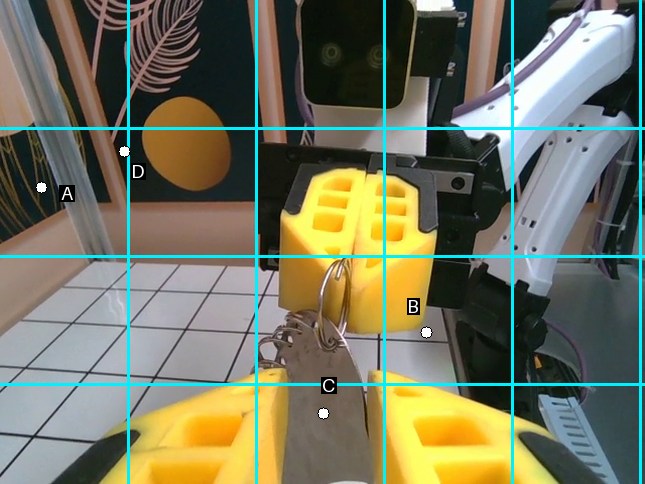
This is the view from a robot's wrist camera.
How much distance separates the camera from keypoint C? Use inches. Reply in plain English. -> It's roughly 4.6 inches from the lens.
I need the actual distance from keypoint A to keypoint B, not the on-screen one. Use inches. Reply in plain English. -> Around 29.7 inches.
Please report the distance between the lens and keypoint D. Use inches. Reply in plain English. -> Estimated at 30.9 inches.
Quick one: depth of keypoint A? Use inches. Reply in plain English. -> Roughly 29.9 inches from the viewpoint.
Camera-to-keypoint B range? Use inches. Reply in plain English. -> 23.2 inches.
